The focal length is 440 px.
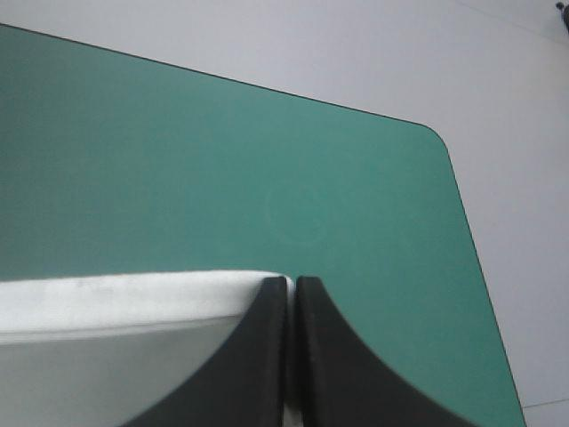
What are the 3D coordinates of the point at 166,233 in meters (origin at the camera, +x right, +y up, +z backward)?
(-0.088, -0.030, -0.330)

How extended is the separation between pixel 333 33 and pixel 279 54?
101 millimetres

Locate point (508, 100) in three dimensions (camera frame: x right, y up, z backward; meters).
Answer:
(0.338, 0.139, -0.664)

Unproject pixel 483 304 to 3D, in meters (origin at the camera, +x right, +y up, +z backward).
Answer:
(0.199, -0.112, -0.442)

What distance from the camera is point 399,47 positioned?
59.6 cm

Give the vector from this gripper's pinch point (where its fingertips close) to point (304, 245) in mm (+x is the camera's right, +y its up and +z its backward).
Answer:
(17, -13, -257)

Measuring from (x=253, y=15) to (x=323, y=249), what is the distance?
0.28 metres

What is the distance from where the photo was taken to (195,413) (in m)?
0.06

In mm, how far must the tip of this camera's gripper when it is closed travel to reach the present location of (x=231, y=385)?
53

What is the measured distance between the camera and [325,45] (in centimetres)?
52.5

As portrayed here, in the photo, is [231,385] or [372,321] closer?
[231,385]

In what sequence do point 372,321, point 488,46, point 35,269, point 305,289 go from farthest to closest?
point 488,46 → point 372,321 → point 35,269 → point 305,289

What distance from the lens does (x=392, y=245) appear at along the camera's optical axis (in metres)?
0.42

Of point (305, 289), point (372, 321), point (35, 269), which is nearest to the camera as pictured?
point (305, 289)

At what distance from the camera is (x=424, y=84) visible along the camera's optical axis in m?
0.58

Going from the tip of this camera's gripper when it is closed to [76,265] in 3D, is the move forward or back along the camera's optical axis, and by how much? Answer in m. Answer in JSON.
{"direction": "forward", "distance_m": 0.170}

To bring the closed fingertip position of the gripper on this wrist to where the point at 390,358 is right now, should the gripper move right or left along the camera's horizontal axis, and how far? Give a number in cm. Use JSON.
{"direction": "right", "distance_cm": 8.7}

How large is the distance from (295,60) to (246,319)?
1.416 ft

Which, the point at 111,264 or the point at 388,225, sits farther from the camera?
the point at 388,225

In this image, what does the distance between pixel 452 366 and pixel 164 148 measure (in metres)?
0.31

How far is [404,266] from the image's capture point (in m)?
0.42

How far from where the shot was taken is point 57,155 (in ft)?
1.06

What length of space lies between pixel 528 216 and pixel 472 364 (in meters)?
0.24

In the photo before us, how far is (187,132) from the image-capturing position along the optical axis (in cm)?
38.1

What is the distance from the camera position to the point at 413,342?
38.3 centimetres

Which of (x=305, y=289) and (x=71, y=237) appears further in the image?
(x=71, y=237)

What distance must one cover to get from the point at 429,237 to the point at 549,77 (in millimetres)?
506
